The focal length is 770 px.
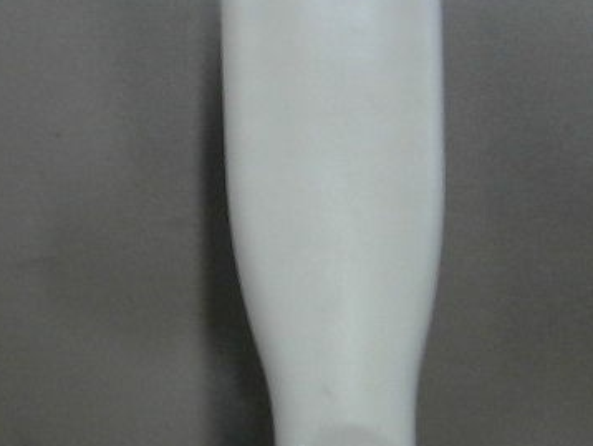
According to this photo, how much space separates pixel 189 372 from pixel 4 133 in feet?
0.32

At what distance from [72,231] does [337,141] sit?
0.443ft

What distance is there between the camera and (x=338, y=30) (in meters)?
0.14

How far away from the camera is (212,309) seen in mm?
246

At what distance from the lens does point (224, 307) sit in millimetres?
246

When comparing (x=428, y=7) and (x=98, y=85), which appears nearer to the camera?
(x=428, y=7)

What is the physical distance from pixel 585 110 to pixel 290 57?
139 millimetres

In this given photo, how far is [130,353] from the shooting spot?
24.6 cm

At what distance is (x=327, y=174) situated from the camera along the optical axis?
0.453 feet

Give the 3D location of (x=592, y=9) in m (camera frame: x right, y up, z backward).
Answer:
(0.093, 0.068, -0.242)

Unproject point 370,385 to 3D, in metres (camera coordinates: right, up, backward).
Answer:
(0.013, -0.029, -0.138)

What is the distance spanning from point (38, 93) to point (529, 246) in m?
0.16

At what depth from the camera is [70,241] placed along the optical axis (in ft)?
0.81

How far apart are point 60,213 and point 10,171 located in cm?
2.1

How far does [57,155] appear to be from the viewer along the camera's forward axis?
9.65 inches

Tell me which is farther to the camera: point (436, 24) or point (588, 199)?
point (588, 199)

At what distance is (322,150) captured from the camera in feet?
0.45

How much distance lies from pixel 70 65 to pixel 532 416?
185 mm

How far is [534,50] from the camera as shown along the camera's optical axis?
24.3 cm

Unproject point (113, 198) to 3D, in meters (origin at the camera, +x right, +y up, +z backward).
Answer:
(-0.059, 0.008, -0.245)

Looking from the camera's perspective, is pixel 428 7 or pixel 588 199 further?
pixel 588 199
